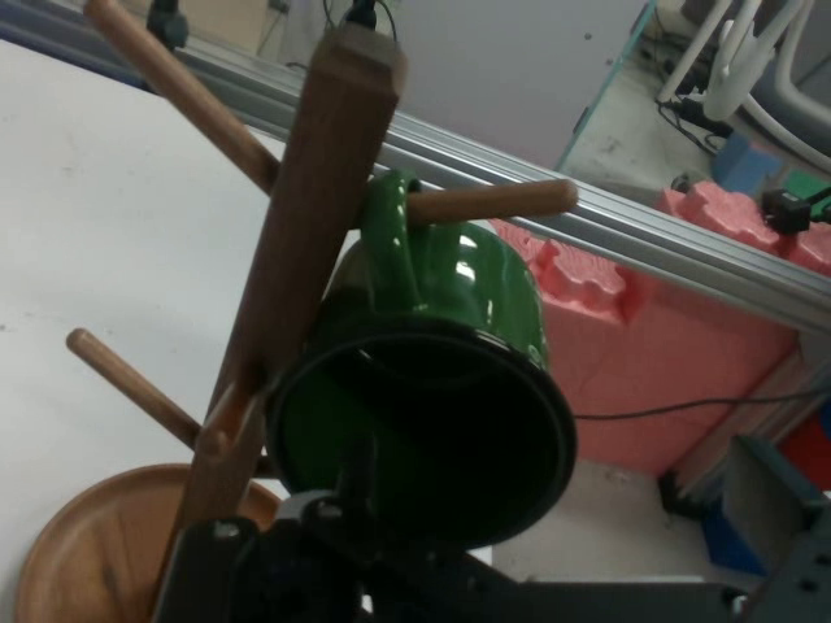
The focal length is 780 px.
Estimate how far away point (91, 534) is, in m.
0.414
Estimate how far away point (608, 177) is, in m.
2.407
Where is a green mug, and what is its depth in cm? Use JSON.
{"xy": [425, 356], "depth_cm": 29.2}
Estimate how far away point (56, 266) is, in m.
0.548
